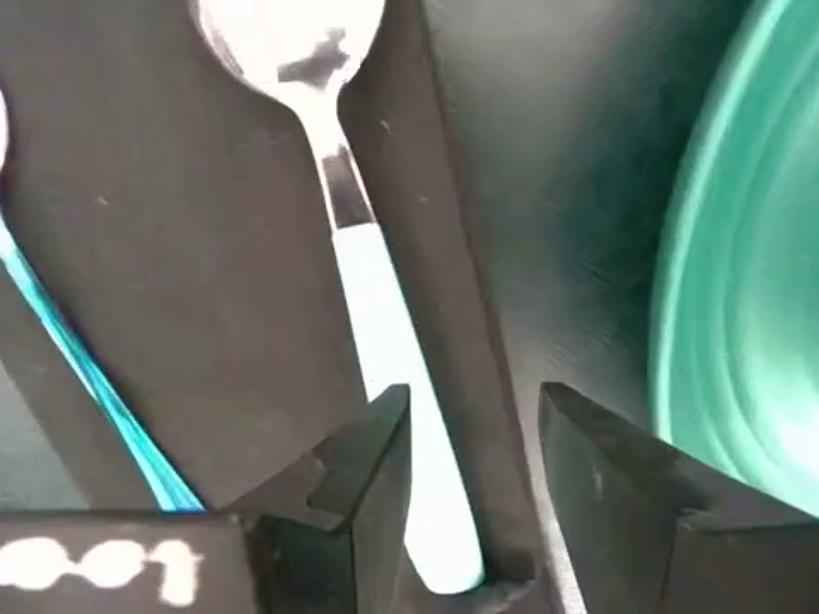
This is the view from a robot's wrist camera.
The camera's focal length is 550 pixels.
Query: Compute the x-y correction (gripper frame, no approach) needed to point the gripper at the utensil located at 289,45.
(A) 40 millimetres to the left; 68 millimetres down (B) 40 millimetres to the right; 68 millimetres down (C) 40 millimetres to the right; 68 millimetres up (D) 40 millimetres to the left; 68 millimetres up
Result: D
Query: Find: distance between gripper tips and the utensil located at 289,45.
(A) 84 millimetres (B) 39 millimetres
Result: A
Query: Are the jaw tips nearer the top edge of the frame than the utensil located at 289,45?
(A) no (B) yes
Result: A
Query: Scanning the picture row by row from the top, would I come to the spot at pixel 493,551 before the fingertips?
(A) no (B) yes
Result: A
